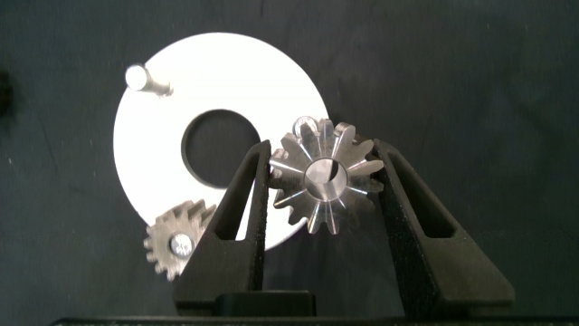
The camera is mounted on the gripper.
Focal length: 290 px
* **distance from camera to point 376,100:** 18 centimeters.
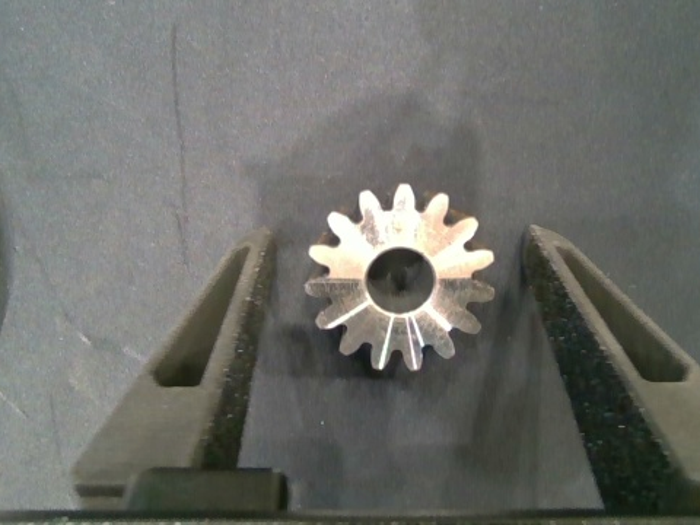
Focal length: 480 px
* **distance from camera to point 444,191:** 12 centimeters.
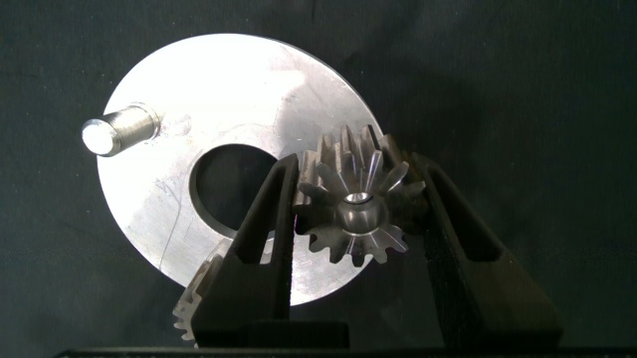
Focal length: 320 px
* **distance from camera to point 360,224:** 10 centimeters.
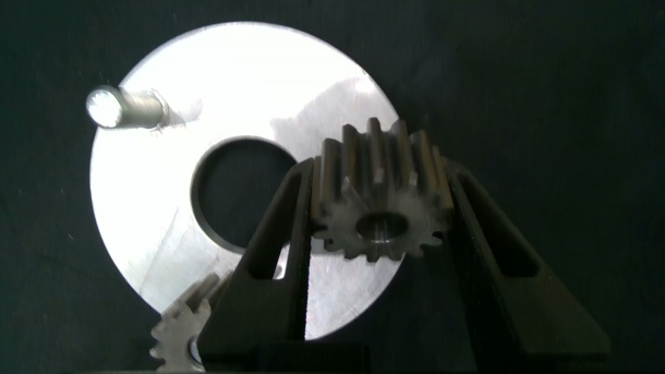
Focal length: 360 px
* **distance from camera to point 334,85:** 14 centimeters.
